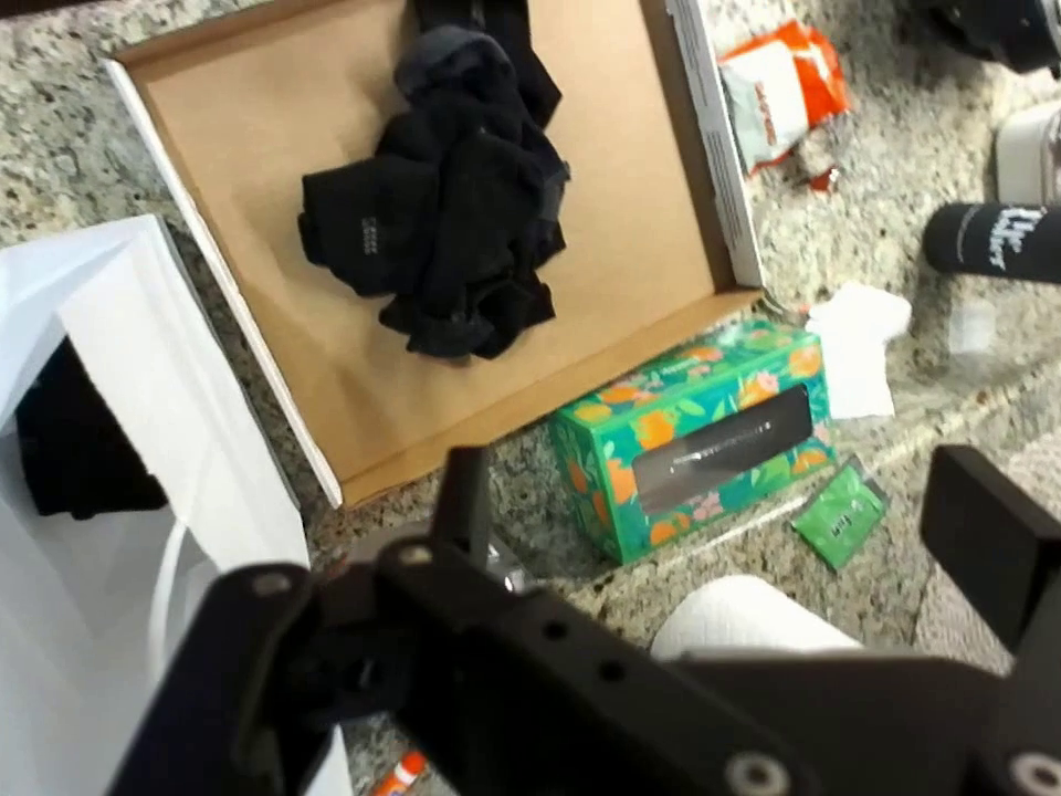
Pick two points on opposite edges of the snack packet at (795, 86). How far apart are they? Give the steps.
Actual size: about 9.4 cm
Opposite edges: (731, 117), (839, 66)
Size in pixels = sqrt((839 - 731)^2 + (117 - 66)^2) = 119 px
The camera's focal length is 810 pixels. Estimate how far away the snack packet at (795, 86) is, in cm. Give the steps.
Depth = focal length * actual size / size in pixels = 810 * 9.4 / 119 = 64.0 cm
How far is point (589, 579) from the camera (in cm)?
64.1
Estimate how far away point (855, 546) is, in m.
0.711
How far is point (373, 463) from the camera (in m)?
0.625
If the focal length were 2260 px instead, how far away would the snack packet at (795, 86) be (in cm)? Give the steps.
Depth = focal length * actual size / size in pixels = 2260 * 9.4 / 119 = 178.5 cm
